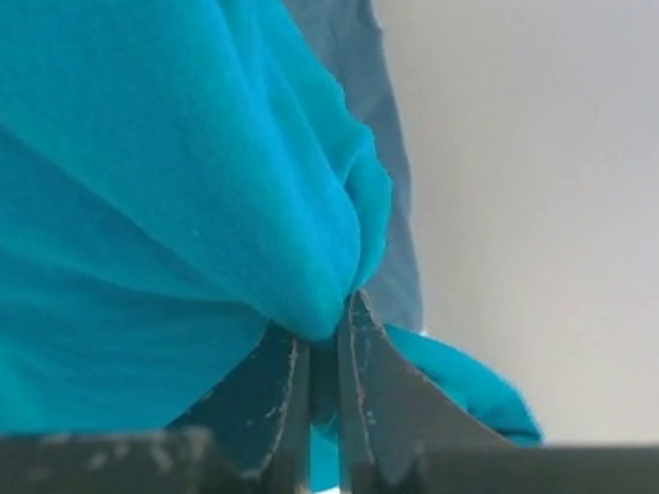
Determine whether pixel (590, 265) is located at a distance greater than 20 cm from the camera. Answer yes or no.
Yes.
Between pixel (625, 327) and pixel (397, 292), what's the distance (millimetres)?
Straight line: 178 mm.
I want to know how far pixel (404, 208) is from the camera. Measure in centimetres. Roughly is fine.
It's 42 cm away.
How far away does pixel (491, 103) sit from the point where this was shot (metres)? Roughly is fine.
It's roughly 0.51 m from the lens.
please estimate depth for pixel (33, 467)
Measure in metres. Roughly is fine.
Maybe 0.03 m.
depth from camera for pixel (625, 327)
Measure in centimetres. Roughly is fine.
I'd say 49 cm.
